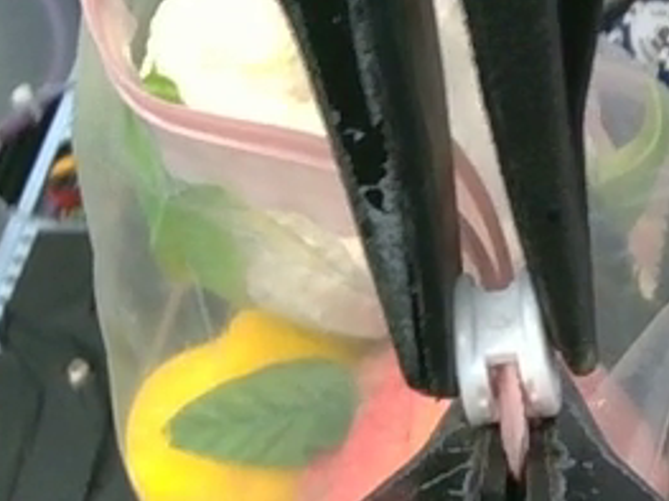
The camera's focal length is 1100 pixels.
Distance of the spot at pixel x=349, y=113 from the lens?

It's about 95 mm away.

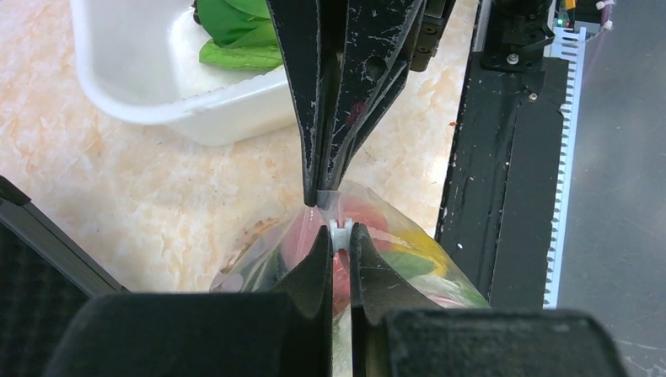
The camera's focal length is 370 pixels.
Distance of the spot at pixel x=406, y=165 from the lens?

It's about 426 mm away.

